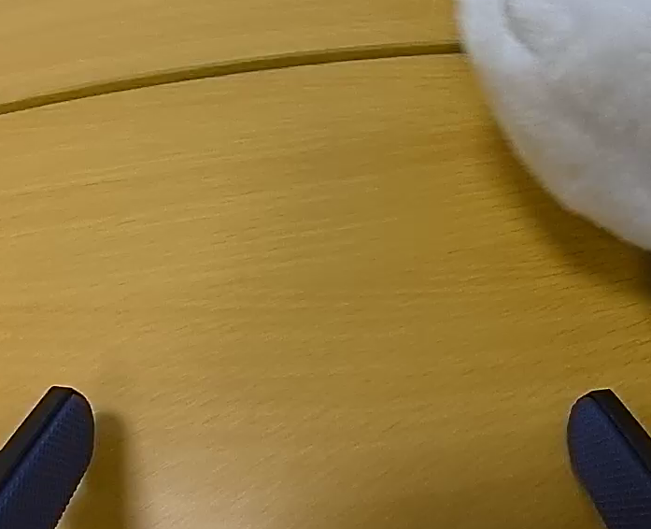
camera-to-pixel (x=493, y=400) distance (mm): 140
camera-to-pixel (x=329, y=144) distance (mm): 190
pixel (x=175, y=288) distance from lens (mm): 161
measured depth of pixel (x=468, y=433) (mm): 135
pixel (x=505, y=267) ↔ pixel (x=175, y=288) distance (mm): 96
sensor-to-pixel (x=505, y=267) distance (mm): 162
